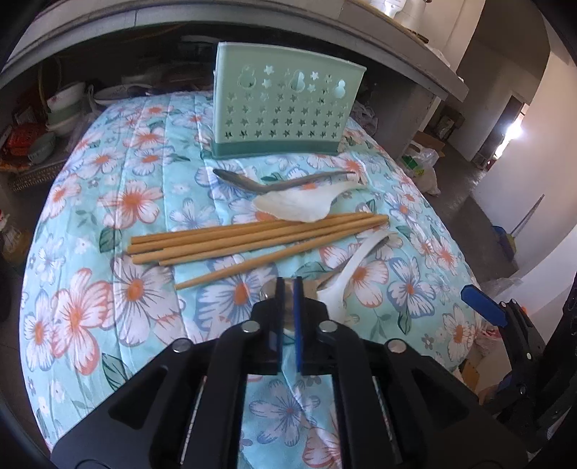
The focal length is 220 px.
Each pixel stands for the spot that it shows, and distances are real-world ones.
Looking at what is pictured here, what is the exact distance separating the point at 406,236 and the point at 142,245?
0.932 feet

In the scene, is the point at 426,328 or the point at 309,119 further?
the point at 309,119

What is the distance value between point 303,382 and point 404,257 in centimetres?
16.9

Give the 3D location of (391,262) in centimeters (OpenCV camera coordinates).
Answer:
(10.4, 3.4, 21.0)

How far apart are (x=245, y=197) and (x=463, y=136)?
5150 millimetres

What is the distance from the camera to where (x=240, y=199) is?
0.710ft

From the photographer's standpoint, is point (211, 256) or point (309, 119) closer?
point (211, 256)

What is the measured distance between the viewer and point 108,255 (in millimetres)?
133

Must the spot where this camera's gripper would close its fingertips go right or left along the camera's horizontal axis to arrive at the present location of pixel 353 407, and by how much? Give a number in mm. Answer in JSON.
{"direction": "right", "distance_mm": 17}

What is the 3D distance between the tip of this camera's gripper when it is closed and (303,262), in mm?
61

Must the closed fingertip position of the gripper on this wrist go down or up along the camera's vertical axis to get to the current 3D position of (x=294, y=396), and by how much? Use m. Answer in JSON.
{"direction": "down", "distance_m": 0.075}

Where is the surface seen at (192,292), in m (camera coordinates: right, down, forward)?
(-0.069, 0.045, 0.143)

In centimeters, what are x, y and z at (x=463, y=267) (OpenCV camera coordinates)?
(27.8, 6.1, 27.0)

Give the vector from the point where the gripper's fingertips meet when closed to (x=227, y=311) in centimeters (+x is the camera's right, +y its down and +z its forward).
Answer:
(-4.3, 2.2, 1.1)

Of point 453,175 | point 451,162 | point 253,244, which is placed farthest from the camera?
point 451,162

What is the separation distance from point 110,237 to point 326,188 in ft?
0.757

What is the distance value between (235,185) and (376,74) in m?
0.749

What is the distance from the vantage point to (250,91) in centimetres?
21.0

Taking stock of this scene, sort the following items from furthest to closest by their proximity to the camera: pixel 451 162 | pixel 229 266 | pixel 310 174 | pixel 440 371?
pixel 451 162 → pixel 310 174 → pixel 229 266 → pixel 440 371

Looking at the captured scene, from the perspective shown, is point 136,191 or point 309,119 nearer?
point 136,191

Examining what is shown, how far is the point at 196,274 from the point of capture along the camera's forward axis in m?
0.154

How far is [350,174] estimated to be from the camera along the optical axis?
293 millimetres

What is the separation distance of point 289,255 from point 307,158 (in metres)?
0.148

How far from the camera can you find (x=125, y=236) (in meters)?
0.151

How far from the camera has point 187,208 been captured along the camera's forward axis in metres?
0.192

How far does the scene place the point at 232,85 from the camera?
0.196 metres

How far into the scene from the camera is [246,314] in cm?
14.7
